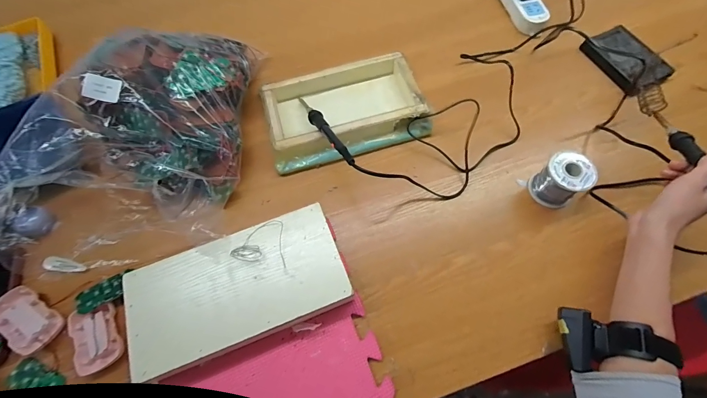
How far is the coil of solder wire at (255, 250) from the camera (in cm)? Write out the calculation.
Edge pixels: (229, 253), (283, 253)
Real size ≈ 7.0 cm
Size in the image = 283 - 229 = 54 px
Focal length ≈ 320 px
Depth = focal length · real size / size in the image = 320 · 7.0 / 54 = 41.5 cm
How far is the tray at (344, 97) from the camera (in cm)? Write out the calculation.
Edge pixels: (268, 124), (418, 84)
Real size ≈ 25.8 cm
Size in the image = √((418 - 268)² + (124 - 84)²) = 155 px
Depth = focal length · real size / size in the image = 320 · 25.8 / 155 = 53.3 cm
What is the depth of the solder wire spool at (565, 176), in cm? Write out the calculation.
Edge pixels: (533, 199), (589, 159)
Real size ≈ 9.9 cm
Size in the image = √((589 - 533)² + (199 - 159)²) = 69 px
Depth = focal length · real size / size in the image = 320 · 9.9 / 69 = 45.9 cm
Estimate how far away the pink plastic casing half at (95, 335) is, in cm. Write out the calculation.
Edge pixels: (75, 310), (90, 374)
Real size ≈ 8.5 cm
Size in the image = √((90 - 75)² + (374 - 310)²) = 66 px
Depth = focal length · real size / size in the image = 320 · 8.5 / 66 = 41.2 cm
